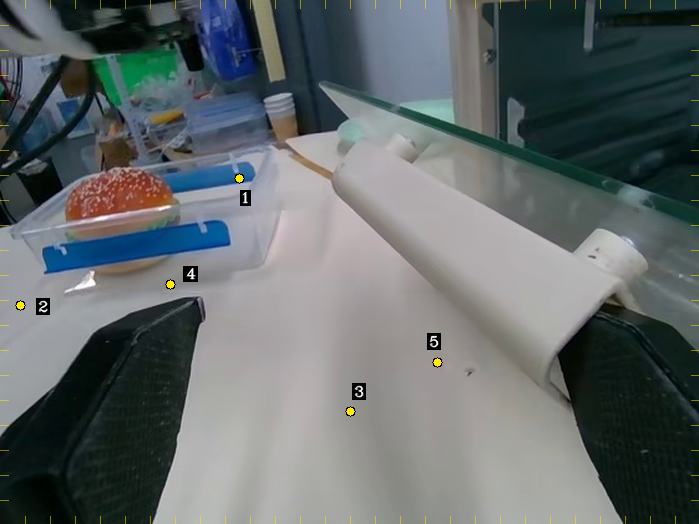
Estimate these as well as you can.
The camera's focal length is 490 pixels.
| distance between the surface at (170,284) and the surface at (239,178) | 13.8 cm |
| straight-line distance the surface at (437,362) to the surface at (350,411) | 5.6 cm |
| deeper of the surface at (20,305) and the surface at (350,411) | The surface at (20,305) |
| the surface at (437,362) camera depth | 26.7 cm |
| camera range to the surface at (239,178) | 48.8 cm |
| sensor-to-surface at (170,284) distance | 40.1 cm |
